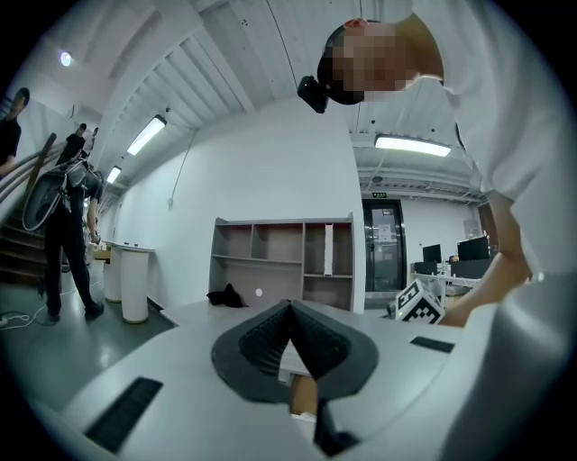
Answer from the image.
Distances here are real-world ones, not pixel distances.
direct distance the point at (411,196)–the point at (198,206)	15 ft.
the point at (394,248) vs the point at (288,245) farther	The point at (394,248).
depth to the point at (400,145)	4 ft.
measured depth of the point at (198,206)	4 ft.
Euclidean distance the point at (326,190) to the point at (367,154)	6 ft.
